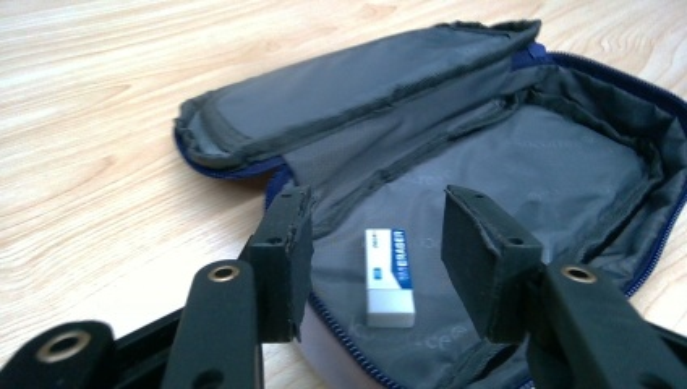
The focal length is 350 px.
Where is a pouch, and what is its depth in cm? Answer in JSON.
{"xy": [425, 109], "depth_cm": 18.7}
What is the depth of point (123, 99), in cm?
22.7
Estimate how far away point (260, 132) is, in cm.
15.7
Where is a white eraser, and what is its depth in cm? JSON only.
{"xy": [389, 281], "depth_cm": 14.6}
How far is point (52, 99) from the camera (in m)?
0.223
